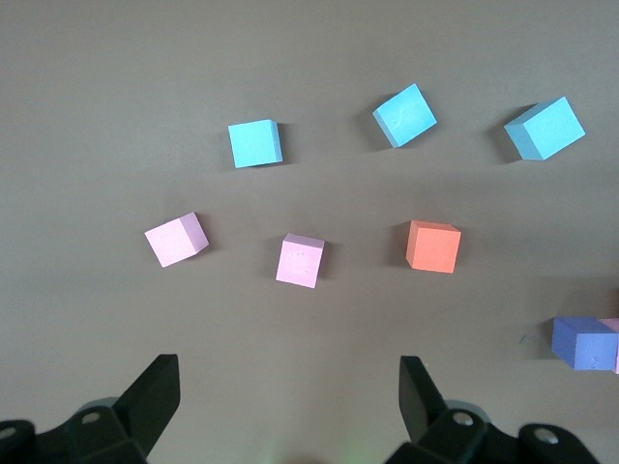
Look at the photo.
depth from camera for the pink block at (179, 239)
In inches, please. Use a full sentence.
Answer:
Looking through the camera, the pink block at (179, 239) is about 22.1 in away.
from the fingertips, is the orange block at (432, 242) under 21 in away
Answer:
Yes.
What lateral correction lines the TCP up with the pink block at (179, 239) (inches)? Use a full sentence.
Answer:
The lateral shift required before the jaws line up with the pink block at (179, 239) is 7.5 in to the left.
how much do i slide the jaws over and up or down so they're lined up on the light blue block at (404, 116)
In inches, please. Use a full sentence.
Answer:
Getting the TCP in line with the light blue block at (404, 116) takes 5.3 in to the right and 7.6 in up.
In its own camera frame, must the tool tip rise or drop to point straight at the pink block at (179, 239)? Use a full sentence.
Answer:
In the camera picture, the jaws need to travel toward the pink block at (179, 239) by going up.
